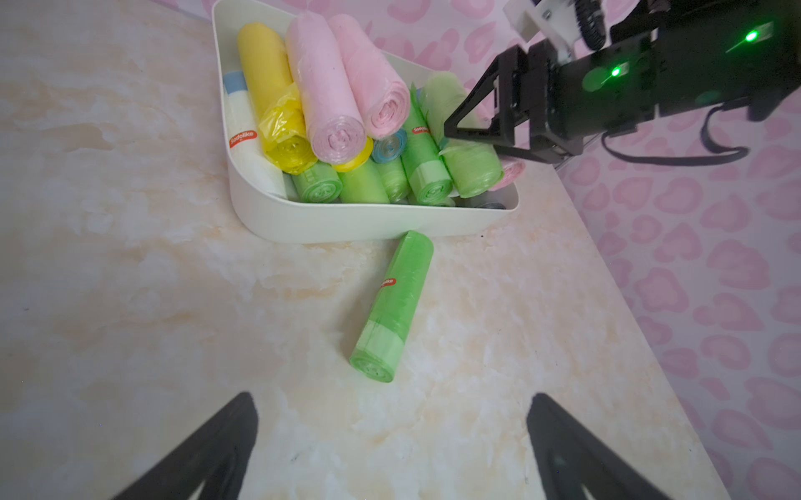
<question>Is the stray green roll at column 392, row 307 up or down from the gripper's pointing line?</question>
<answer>down</answer>
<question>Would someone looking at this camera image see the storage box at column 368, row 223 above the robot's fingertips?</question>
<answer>yes</answer>
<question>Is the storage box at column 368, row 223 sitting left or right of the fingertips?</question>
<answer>left</answer>
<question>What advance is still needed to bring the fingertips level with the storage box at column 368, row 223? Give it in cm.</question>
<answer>about 19.2 cm</answer>
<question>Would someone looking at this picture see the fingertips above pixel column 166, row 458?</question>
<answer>yes</answer>
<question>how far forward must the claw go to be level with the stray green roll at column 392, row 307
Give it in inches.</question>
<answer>about 5.6 in</answer>
